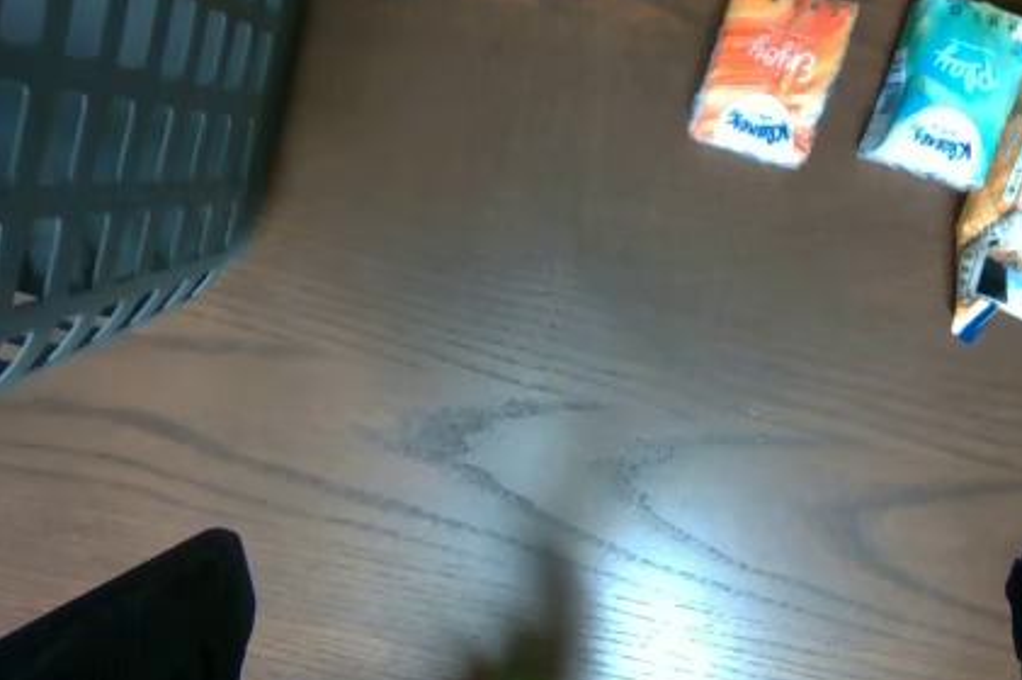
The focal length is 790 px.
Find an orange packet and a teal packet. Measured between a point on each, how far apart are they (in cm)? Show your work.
Orange packet: pixel (787, 27), depth ≈ 33.0 cm
Teal packet: pixel (969, 44), depth ≈ 32.5 cm
Offset in the image plane ≈ 7.5 cm
Depth offset = 33.0 - 32.5 = 0.5 cm
Straight-line distance = sqrt(offset in the image plane^2 + depth offset^2) = sqrt(7.5^2 + 0.5^2) = 7.5 cm
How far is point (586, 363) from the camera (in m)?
0.385
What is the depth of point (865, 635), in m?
0.395
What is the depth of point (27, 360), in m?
0.226
